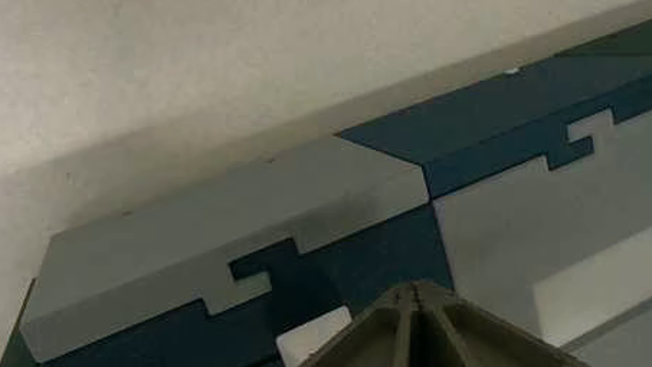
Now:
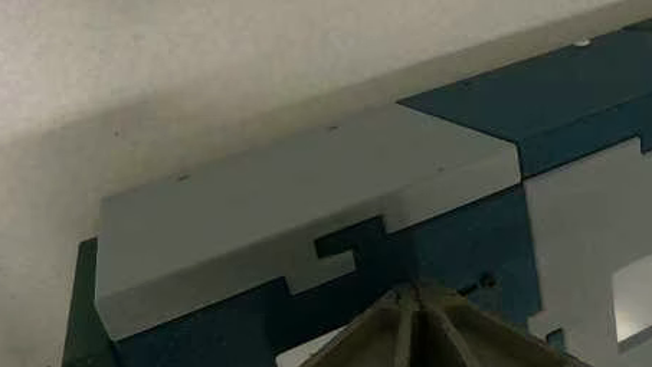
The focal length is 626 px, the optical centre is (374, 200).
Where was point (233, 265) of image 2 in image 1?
[151, 289]
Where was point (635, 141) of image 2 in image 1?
[541, 159]
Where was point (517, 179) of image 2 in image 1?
[425, 199]
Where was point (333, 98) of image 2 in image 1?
[276, 133]
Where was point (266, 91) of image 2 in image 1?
[211, 129]
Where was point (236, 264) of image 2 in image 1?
[154, 287]
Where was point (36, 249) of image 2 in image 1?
out of view
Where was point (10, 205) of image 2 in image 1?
out of view
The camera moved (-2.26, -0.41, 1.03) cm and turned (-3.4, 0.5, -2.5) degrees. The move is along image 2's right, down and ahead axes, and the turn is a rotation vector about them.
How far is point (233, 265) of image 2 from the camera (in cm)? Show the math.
Same point in image 1: (151, 289)
Lens distortion: small
Corrected for the turn = (151, 289) rotated by (3.4, -0.5, 2.5) degrees = (143, 242)
Shift in x = 143 − 233 = -90 px
Pixels from centre = 143 − 374 = -231 px
Depth = (focal length × move right − pixels from centre × move ahead) / shift = (626 × (-2.26) − (-231) × 1.03) / (-90) = (-1414.76 − (-237.93)) / (-90) = -1176.83 / (-90) = 13.1 cm
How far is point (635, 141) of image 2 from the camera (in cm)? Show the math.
Same point in image 1: (541, 159)
Lens distortion: small
Corrected for the turn = (541, 159) rotated by (3.4, -0.5, 2.5) degrees = (538, 129)
Shift in x = 538 − 635 = -97 px
Pixels from centre = 538 − 374 = 164 px
Depth = (focal length × move right − pixels from centre × move ahead) / shift = (626 × (-2.26) − 164 × 1.03) / (-97) = (-1414.76 − 168.92) / (-97) = -1583.68 / (-97) = 16.3 cm
